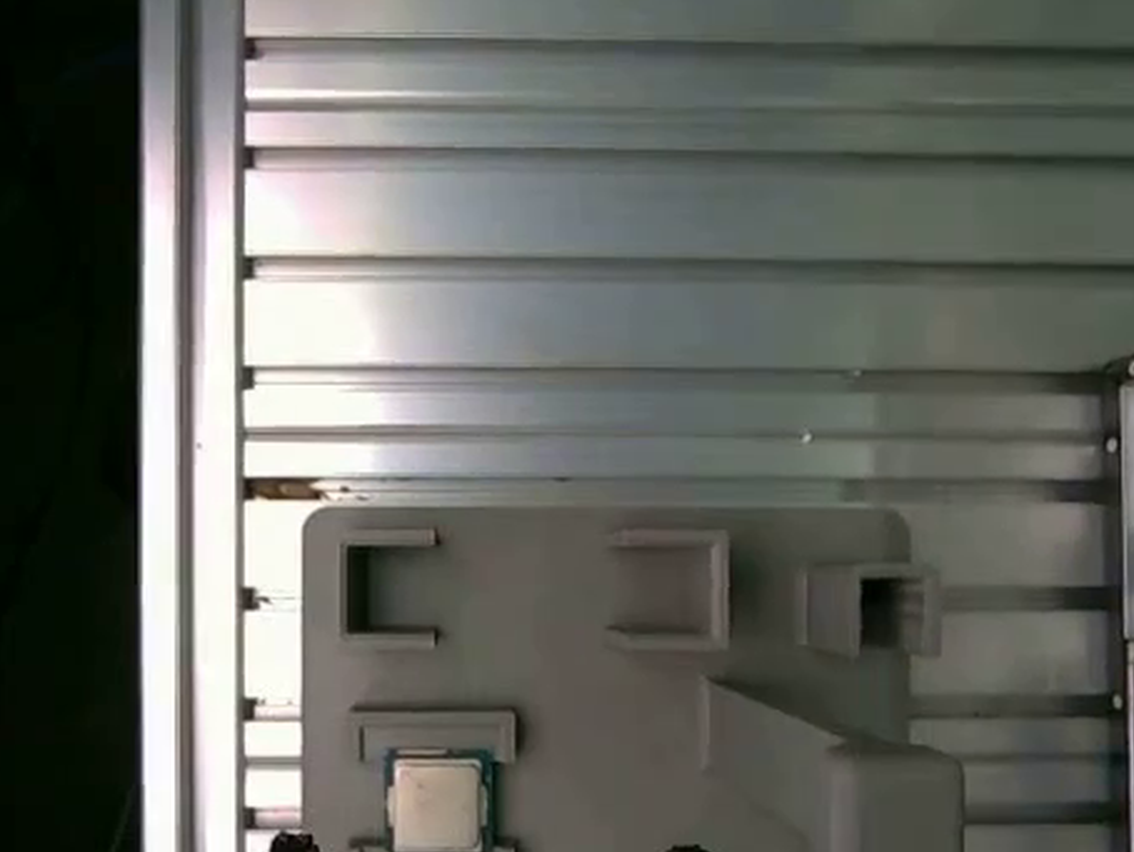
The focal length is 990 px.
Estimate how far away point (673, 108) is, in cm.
35.8
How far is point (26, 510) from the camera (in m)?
1.19
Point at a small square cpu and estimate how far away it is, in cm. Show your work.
Position in the image: (440, 793)
Opposite edges: (385, 804), (490, 804)
Apparent span = 490 - 385 = 105 px
Actual span ~ 3.6 cm
Distance from the camera = focal length * actual span / apparent span = 990 * 3.6 / 105 = 33.9 cm
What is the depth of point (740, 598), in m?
0.35
